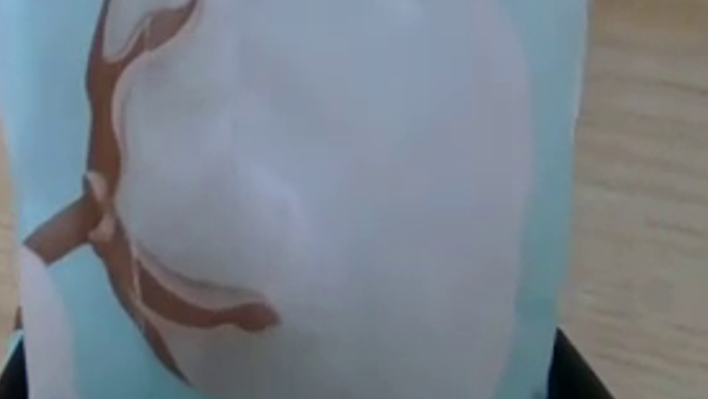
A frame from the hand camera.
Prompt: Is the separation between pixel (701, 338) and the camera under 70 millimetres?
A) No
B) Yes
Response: A

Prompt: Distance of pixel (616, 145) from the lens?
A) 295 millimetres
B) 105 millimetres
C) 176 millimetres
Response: C

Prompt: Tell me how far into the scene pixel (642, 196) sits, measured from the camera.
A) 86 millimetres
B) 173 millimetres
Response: B

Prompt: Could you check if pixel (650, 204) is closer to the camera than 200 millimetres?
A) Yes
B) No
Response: A

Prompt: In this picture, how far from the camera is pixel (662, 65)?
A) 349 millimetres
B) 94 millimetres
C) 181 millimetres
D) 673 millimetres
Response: C

